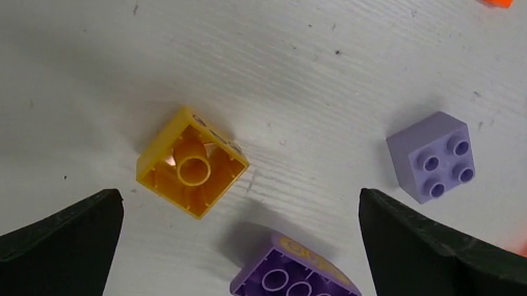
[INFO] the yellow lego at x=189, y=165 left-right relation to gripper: left
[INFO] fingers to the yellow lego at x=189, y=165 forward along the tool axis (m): 0.017
